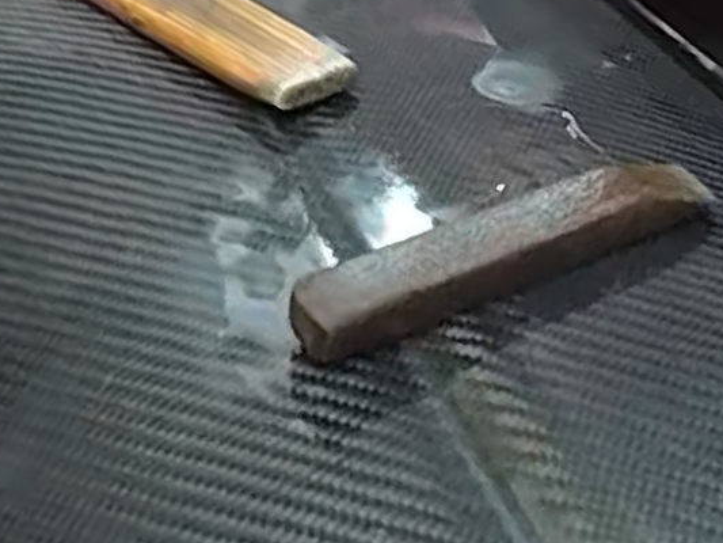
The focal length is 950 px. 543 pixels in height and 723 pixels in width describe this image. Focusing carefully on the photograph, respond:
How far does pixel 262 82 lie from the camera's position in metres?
0.33

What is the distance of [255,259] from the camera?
11.13 inches

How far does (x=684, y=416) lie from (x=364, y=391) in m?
0.13

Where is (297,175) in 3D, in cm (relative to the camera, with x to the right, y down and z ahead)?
(-2.0, -3.1, 31.2)

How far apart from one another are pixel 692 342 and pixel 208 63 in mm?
210

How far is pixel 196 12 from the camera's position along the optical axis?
14.34 inches

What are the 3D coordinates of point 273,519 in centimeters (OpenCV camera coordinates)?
(-2.9, 8.4, 33.2)

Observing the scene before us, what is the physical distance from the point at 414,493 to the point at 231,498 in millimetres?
65

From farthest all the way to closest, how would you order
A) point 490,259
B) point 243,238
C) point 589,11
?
point 589,11
point 243,238
point 490,259

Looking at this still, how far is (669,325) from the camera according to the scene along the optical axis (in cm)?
36.0

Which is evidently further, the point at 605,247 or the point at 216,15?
the point at 216,15

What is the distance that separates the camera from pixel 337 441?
33.6 centimetres

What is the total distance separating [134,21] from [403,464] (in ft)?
0.65

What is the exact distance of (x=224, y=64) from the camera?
0.34 metres

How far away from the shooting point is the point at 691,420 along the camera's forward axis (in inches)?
13.95

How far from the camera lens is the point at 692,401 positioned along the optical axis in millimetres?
356

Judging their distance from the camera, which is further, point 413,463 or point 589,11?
point 589,11

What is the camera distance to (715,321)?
13.90 inches

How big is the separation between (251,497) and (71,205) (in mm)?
142

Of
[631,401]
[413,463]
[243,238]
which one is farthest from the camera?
[631,401]

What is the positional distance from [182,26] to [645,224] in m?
0.19

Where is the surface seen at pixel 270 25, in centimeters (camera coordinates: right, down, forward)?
(-3.3, -9.1, 35.5)

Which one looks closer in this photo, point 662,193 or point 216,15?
point 662,193
